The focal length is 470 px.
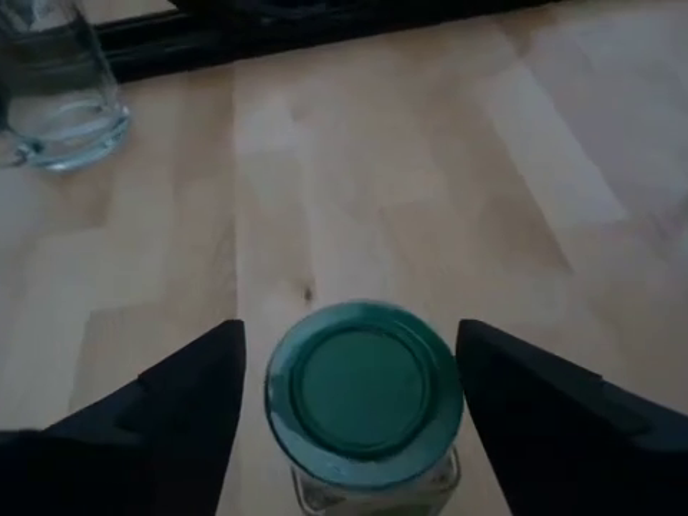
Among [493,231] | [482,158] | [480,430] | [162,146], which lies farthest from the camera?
[162,146]

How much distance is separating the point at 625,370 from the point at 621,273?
0.175 feet

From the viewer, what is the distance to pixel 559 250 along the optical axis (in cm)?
25.3

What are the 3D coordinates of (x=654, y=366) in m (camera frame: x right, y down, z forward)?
(0.135, 0.047, 0.213)

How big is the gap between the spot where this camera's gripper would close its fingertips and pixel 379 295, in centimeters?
13.5

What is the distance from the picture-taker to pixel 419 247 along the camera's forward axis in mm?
261

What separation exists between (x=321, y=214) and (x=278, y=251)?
0.036 metres

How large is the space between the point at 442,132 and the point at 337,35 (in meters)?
0.145

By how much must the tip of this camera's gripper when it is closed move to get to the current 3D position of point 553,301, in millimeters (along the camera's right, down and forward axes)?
(100, 2, 125)

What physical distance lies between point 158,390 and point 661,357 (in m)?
0.224

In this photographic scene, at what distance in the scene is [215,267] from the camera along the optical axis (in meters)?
0.263

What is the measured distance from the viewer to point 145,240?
28.1 cm

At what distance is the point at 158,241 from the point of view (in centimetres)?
27.9

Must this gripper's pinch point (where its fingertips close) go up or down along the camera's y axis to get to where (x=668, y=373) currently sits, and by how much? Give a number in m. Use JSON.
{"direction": "down", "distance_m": 0.031}

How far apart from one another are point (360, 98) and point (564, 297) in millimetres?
200

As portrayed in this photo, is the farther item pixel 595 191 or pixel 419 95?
pixel 419 95

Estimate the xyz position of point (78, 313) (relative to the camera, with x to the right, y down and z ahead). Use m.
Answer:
(-0.151, 0.031, 0.252)

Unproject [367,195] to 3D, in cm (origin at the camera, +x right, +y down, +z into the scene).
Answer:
(1.4, -3.8, 28.7)

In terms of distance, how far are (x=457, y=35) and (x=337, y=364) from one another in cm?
36.6

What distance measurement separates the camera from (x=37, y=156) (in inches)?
11.99

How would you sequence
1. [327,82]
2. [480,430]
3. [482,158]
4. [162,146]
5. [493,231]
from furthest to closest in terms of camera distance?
[327,82]
[162,146]
[482,158]
[493,231]
[480,430]

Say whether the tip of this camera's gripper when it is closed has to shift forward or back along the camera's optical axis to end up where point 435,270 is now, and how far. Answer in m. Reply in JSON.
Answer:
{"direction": "forward", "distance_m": 0.141}

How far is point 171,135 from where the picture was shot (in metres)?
0.341

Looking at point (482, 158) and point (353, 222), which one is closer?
point (353, 222)

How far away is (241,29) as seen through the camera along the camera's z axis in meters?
0.376

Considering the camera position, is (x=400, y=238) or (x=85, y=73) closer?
(x=400, y=238)

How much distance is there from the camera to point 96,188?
1.026ft
